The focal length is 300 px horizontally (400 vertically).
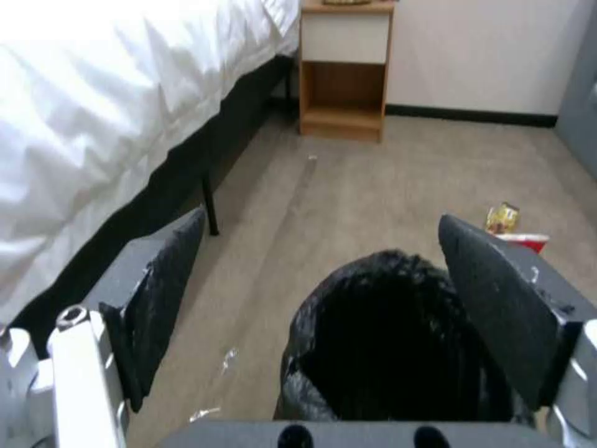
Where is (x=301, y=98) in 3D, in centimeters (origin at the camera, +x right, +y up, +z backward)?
(2.0, 45.1, -146.5)

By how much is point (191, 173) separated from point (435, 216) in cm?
78.9

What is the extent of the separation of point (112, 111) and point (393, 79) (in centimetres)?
147.0

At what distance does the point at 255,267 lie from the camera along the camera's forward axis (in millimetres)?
888

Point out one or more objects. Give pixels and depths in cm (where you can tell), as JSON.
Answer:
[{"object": "trash bin", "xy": [398, 348], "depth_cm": 47.0}, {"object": "red-and-white wrapper", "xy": [522, 238]}]

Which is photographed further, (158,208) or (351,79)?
(351,79)

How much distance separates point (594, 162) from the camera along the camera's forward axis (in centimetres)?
115.7

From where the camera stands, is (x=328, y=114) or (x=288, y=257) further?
(x=328, y=114)

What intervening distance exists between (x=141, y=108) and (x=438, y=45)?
1474 millimetres

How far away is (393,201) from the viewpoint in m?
1.105

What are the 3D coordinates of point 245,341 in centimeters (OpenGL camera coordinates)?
(-12.1, -20.9, -71.8)

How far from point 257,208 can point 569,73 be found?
1.524 metres

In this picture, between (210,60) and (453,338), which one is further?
(210,60)

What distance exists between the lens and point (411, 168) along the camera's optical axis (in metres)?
1.258

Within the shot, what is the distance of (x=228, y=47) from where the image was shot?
2.581ft

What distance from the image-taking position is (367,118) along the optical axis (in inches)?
58.14

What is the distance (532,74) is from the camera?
4.721ft

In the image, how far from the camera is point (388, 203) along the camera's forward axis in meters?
1.099
